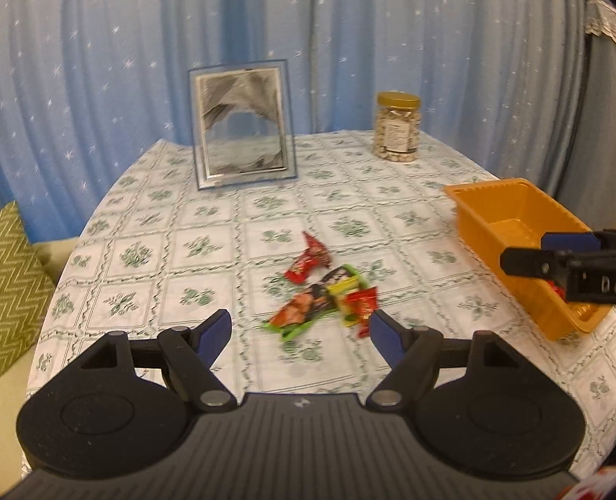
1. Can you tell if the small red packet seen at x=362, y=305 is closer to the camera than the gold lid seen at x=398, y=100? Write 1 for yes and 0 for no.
1
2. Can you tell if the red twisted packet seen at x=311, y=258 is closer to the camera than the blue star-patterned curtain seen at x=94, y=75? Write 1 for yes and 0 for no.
1
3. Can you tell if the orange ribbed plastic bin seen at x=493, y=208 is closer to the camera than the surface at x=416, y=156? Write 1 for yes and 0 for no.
1
